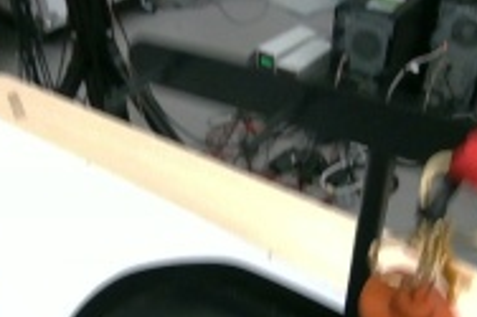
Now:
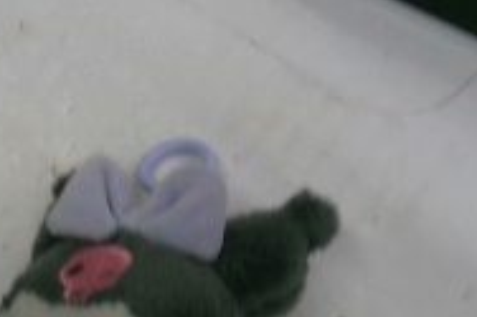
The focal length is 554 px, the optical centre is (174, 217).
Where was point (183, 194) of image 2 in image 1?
out of view
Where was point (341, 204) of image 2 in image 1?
out of view
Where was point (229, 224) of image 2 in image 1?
out of view
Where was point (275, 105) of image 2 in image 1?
out of view
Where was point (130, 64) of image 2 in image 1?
out of view
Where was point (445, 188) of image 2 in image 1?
out of view
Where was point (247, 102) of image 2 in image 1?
out of view
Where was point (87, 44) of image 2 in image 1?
out of view
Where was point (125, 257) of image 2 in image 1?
out of view
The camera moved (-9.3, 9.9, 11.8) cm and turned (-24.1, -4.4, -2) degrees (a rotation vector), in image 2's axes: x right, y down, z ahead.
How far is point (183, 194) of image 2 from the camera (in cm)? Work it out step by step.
Same point in image 1: out of view, so can't triangulate
Depth ≈ 14.2 cm
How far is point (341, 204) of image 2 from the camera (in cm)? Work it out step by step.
Same point in image 1: out of view, so can't triangulate
Depth ≈ 18.0 cm
